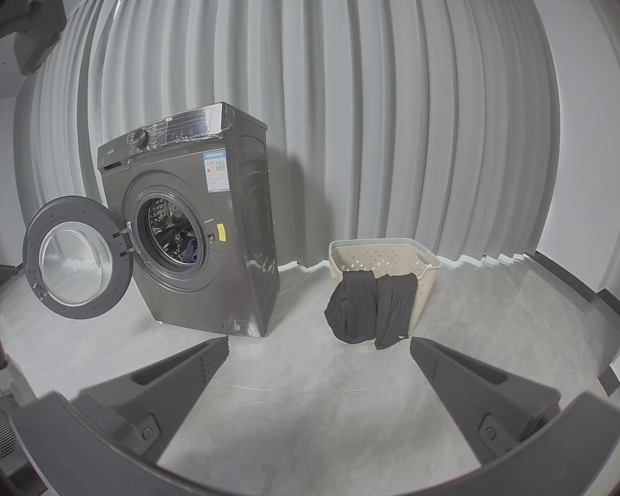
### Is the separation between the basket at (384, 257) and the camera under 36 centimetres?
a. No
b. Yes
a. No

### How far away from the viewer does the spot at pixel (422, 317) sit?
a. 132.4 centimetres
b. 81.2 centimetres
b. 81.2 centimetres

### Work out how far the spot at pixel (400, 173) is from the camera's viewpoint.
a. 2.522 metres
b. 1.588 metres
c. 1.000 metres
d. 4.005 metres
c. 1.000 metres

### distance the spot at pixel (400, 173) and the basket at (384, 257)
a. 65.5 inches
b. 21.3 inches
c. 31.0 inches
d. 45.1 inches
b. 21.3 inches

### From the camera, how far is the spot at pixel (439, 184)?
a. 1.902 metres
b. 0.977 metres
b. 0.977 metres

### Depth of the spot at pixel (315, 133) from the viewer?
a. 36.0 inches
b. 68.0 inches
a. 36.0 inches

